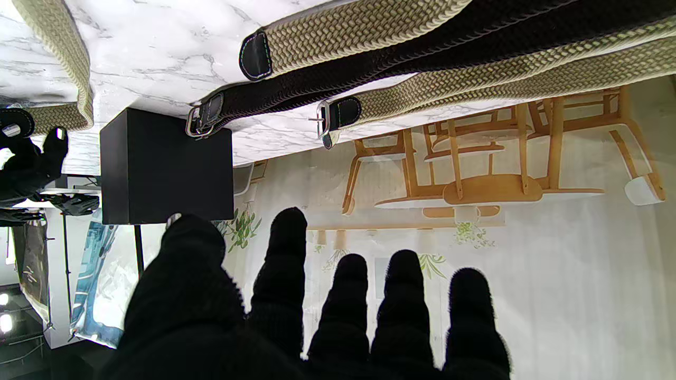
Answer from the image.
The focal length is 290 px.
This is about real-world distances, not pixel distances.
Can you measure point (330, 58) to point (521, 352)?
=> 61.0cm
Can you measure point (56, 296) to point (535, 330)?
=> 335.4cm
Can you measure point (297, 38) to point (308, 266)?
=> 63.1cm
Could you estimate how far point (297, 38) is from the camera?
=> 20.0cm
closest to cam between point (330, 58) and point (535, 330)?
=> point (330, 58)
Ranking point (521, 352) and point (56, 296) by distance from the camera, which comes out farther?
=> point (56, 296)
What distance is point (308, 266) from the camera at?
=> 76.2cm
